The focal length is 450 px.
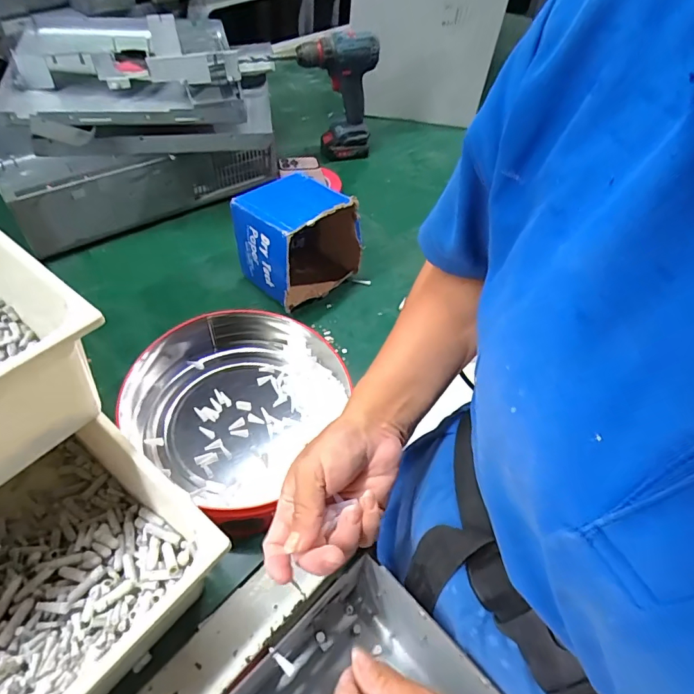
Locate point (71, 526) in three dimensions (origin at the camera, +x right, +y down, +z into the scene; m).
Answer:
(-0.261, 0.169, 0.423)

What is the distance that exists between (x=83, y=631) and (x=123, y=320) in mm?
386

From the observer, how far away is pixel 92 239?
66.2cm

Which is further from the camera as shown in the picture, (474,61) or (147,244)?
(474,61)

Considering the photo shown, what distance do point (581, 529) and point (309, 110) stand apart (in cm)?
108.4

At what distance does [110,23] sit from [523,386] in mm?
846

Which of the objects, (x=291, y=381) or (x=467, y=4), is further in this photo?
(x=467, y=4)

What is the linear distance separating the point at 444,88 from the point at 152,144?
2.545 feet

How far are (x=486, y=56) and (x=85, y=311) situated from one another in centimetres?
115.5

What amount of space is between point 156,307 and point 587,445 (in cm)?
60.7

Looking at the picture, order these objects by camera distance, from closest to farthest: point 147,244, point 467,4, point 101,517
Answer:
point 101,517 < point 147,244 < point 467,4

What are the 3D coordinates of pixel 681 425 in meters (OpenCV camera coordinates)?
(0.106, 0.025, 0.144)

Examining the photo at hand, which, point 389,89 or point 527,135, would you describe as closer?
point 527,135

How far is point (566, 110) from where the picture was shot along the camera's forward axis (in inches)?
7.38

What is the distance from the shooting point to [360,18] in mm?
973

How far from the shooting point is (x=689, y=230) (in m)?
0.14

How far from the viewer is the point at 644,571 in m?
0.15

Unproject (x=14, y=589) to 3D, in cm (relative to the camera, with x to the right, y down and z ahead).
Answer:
(-27.1, 19.7, 36.3)

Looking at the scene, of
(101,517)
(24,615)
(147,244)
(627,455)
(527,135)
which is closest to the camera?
(627,455)

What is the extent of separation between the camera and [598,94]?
0.17m

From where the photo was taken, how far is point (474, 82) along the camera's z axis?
43.71 inches

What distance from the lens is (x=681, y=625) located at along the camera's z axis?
0.461 ft

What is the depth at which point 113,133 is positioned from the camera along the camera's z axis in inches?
23.80
